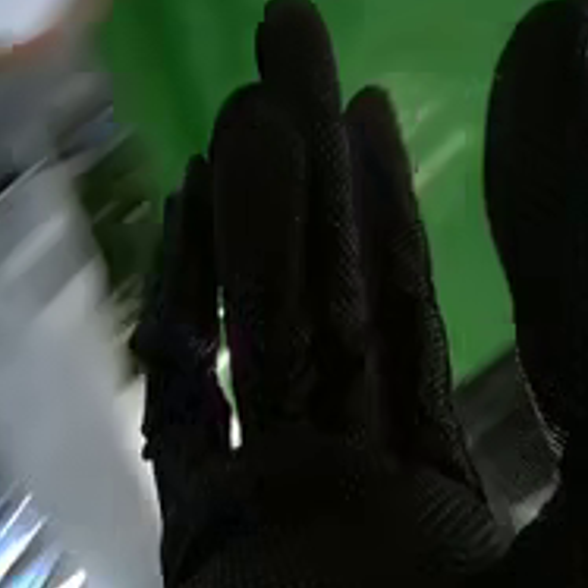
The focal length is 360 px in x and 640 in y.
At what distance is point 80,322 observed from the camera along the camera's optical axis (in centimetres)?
252.3

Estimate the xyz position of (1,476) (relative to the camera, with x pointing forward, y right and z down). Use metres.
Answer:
(2.840, -2.191, 0.768)

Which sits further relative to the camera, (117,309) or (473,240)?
(117,309)

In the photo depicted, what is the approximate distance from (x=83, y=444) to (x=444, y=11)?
9.273 ft

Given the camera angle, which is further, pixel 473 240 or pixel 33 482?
pixel 33 482

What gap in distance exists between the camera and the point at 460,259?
4.205ft

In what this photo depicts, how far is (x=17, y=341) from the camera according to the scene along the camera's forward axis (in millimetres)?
2565

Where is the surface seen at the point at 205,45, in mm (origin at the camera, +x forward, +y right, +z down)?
(1259, -309, -495)

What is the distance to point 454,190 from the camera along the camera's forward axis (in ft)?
4.054

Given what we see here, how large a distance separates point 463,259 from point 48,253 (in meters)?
2.508

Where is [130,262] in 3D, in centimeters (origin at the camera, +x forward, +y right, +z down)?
(269.6, -119.9, -13.3)

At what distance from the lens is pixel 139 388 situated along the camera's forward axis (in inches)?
113.16

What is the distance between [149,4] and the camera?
123.7 centimetres

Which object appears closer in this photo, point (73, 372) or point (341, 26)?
point (341, 26)

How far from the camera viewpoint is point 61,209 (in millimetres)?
2382

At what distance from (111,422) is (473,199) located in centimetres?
252.1

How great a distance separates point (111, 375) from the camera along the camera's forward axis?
8.824 ft

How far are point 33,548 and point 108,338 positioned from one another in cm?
119.4

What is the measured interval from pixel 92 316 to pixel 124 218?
1.483ft

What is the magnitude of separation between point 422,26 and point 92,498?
9.543ft

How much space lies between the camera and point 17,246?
239.5 cm
